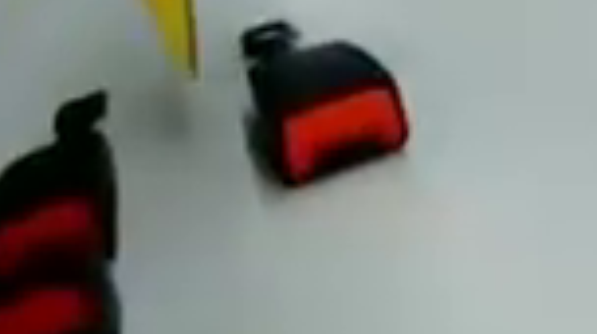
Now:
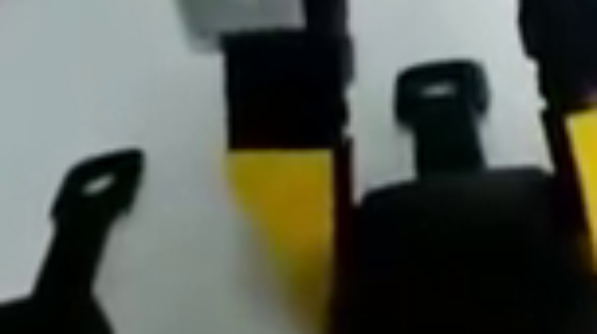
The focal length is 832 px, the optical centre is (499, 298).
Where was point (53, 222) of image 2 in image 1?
[62, 132]
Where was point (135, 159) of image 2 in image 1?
[107, 96]
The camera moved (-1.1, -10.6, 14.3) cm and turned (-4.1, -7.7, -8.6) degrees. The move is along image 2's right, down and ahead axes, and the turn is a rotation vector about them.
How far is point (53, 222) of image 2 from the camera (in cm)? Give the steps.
In image 1: (62, 132)
Lens distortion: too large to triangulate
Depth ≈ 21.6 cm
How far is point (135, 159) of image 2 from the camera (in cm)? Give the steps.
In image 1: (107, 96)
Lens distortion: too large to triangulate
Depth ≈ 23.6 cm
